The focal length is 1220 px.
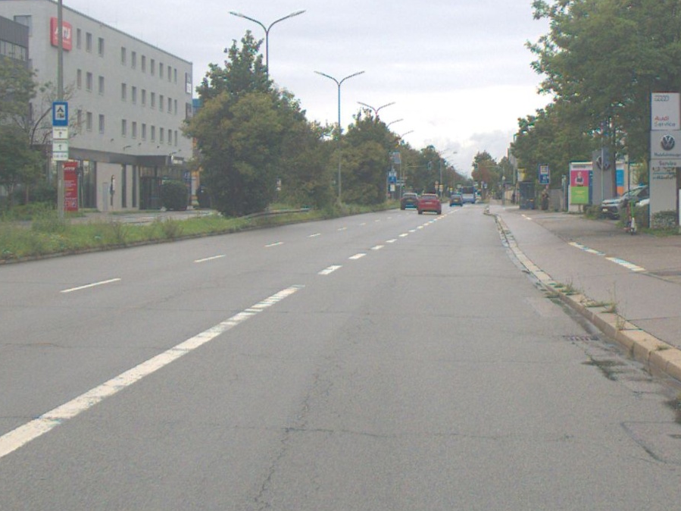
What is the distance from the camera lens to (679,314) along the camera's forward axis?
16.2m

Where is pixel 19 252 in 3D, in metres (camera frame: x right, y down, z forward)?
(-7.03, -0.09, 27.23)

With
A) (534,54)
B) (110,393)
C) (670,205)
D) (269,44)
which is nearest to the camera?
(110,393)

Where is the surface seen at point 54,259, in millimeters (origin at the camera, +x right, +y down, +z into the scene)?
(-6564, 72, 28536)

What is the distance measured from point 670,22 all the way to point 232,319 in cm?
3079

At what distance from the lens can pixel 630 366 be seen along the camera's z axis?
1255cm

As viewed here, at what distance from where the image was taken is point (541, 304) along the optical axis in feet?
65.4

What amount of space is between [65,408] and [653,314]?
928cm

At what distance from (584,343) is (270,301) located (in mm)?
6703

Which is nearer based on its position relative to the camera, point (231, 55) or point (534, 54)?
point (534, 54)

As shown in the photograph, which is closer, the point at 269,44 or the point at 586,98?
the point at 586,98

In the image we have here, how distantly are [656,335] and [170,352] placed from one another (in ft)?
18.1

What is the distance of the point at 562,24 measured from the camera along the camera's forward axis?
148 ft

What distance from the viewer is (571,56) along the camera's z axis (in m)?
42.3

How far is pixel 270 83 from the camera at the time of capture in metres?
56.4

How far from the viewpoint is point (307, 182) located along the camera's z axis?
7439 centimetres

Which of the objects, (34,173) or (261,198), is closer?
(261,198)

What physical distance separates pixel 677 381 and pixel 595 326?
513 centimetres

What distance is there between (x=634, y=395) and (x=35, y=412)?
5.04 metres

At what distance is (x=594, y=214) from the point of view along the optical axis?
6843 centimetres

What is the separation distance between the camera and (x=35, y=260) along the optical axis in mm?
27356

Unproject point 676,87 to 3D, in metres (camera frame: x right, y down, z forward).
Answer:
(11.65, -5.53, 41.73)

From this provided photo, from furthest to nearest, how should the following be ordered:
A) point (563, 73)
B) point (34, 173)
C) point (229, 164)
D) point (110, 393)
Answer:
point (34, 173)
point (229, 164)
point (563, 73)
point (110, 393)
